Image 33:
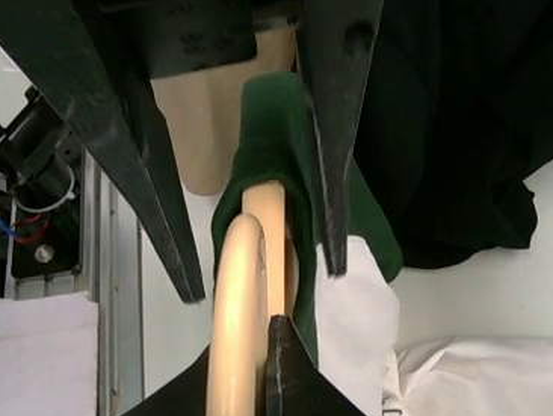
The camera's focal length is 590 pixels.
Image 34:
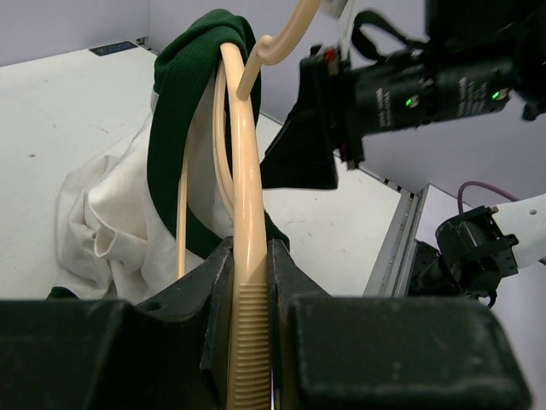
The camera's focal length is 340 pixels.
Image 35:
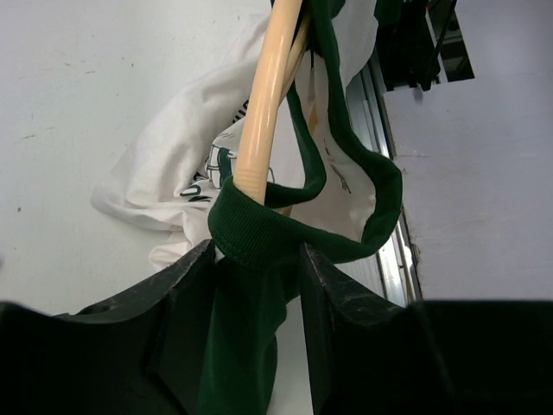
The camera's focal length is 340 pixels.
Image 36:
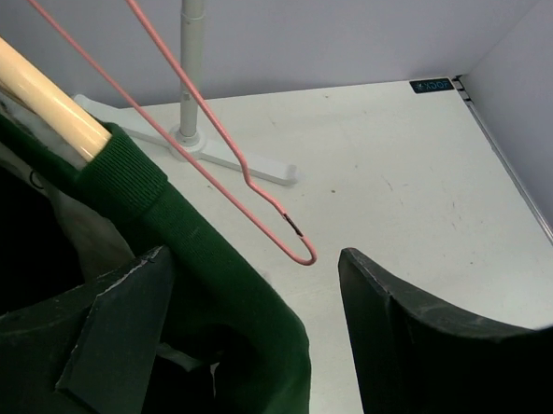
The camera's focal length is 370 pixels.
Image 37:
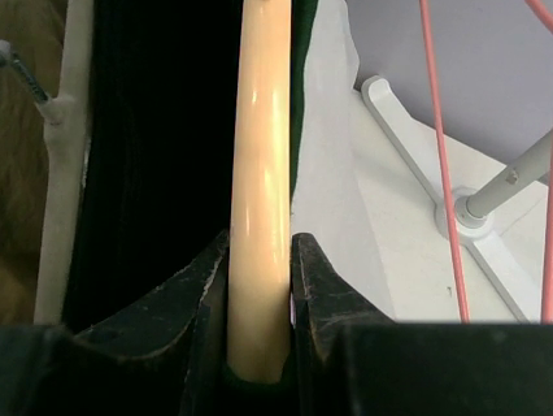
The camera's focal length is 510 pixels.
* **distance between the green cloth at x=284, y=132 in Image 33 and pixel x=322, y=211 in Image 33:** 0.041 meters
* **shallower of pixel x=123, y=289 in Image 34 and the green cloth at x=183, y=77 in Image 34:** the green cloth at x=183, y=77 in Image 34
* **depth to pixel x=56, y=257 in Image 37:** 0.124 meters
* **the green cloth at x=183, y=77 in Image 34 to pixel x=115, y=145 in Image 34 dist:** 0.361 meters
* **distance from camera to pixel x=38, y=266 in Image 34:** 0.358 meters
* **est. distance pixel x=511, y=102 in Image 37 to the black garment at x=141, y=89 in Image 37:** 0.477 meters
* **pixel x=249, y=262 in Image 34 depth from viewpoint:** 0.116 meters
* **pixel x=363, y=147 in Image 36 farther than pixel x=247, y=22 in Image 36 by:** 0.138 meters
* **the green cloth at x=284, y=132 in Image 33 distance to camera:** 0.212 meters
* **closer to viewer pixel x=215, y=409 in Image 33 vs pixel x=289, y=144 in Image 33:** pixel x=215, y=409 in Image 33
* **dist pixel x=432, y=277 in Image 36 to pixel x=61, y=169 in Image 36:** 0.591 meters
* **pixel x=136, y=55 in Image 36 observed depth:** 0.535 meters
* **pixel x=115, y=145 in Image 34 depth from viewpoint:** 0.507 meters
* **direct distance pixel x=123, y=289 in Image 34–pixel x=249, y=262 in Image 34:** 0.281 meters
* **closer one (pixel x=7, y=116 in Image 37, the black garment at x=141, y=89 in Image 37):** the black garment at x=141, y=89 in Image 37
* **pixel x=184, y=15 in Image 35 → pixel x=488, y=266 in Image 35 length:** 0.544 meters
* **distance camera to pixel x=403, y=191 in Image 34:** 0.694 meters
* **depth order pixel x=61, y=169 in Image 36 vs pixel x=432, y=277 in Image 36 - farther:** pixel x=432, y=277 in Image 36
